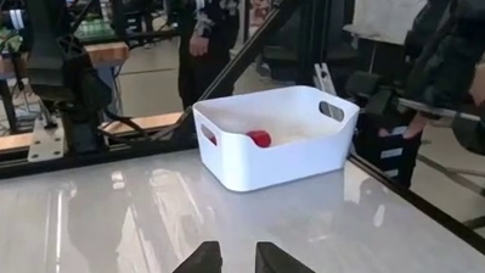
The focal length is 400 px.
Operator: How wide is the white basket seen at <306, 152> from the gripper's point of view?
Robot: 20.3 centimeters
